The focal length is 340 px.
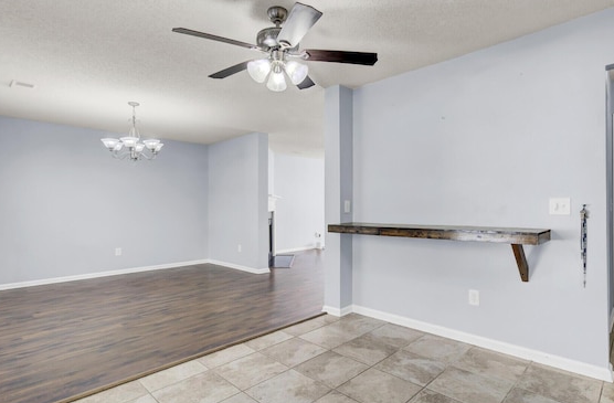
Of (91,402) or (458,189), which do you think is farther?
(458,189)

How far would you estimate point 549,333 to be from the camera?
7.66 ft

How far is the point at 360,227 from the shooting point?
2985mm

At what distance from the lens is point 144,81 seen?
135 inches

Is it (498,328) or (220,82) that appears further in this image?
(220,82)

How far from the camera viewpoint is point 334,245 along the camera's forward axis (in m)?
3.55

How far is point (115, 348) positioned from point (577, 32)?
4154mm

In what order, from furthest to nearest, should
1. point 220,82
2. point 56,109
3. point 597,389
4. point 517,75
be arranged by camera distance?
1. point 56,109
2. point 220,82
3. point 517,75
4. point 597,389

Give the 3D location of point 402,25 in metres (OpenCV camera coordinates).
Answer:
(0.66, -1.21, 2.35)

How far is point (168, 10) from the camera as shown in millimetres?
2215

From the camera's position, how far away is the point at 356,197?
11.8 feet

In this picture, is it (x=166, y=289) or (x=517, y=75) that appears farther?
(x=166, y=289)

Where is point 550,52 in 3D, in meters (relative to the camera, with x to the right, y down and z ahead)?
(1.73, -1.05, 2.36)

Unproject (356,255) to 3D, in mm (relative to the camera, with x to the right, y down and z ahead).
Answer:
(521, 569, 3558)

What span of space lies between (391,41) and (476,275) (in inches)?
76.9

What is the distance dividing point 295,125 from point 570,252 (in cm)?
389

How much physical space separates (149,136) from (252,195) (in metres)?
2.05

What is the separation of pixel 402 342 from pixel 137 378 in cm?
198

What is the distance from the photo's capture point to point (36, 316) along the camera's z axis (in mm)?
3707

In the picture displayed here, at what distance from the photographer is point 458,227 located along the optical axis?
8.57 ft

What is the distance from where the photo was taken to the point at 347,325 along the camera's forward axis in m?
3.23

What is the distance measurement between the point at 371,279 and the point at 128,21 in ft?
9.59

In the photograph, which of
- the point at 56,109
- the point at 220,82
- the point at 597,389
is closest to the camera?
the point at 597,389
